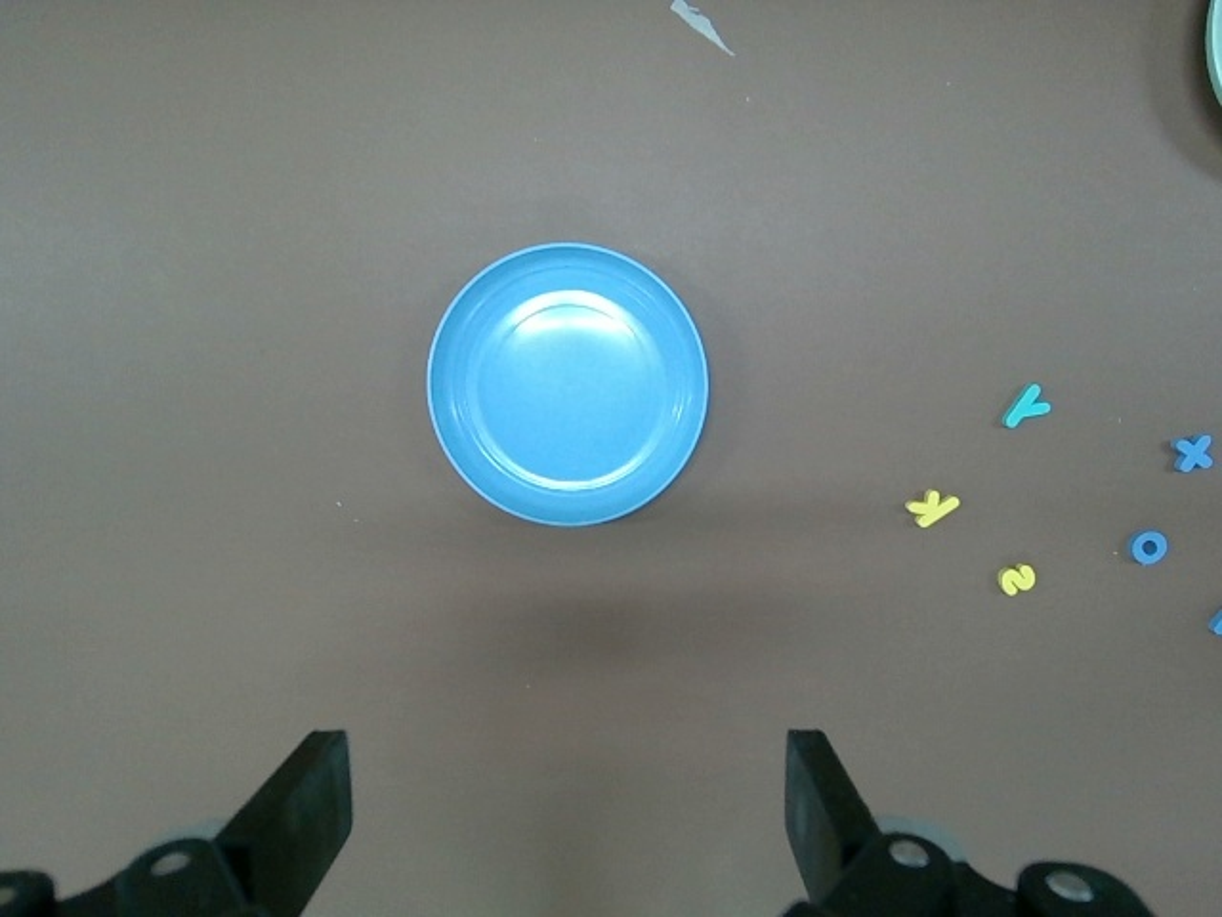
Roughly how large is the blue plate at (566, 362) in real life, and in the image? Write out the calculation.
Actual size ≈ 19.7 cm
Edge pixels: (568, 243), (568, 524)
Size in the image = 524 − 243 = 281 px
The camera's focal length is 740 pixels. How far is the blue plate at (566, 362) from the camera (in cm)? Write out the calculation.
Depth = focal length × actual size / size in the image = 740 × 19.7 / 281 = 51.9 cm
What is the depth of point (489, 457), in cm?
54.0
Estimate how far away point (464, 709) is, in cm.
58.2
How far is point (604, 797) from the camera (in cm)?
59.0
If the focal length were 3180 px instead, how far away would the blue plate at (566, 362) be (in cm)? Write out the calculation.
Depth = focal length × actual size / size in the image = 3180 × 19.7 / 281 = 222.9 cm
